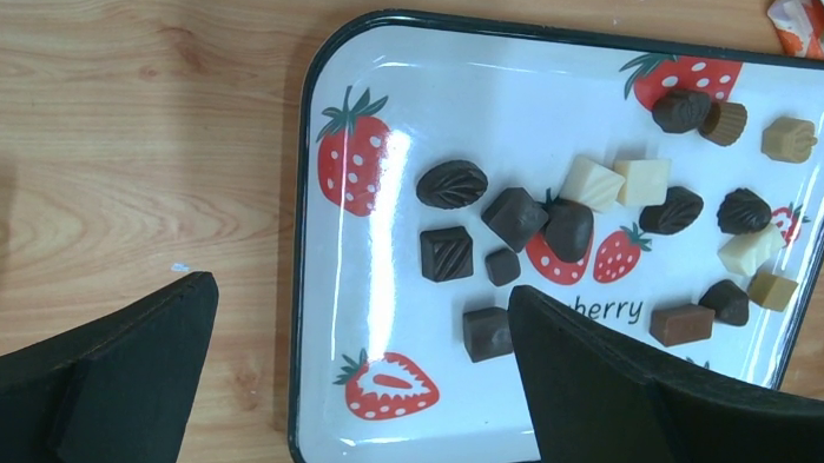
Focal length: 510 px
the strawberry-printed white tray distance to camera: 257 millimeters
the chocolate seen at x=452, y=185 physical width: 24 millimeters
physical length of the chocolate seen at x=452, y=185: 36 millimeters
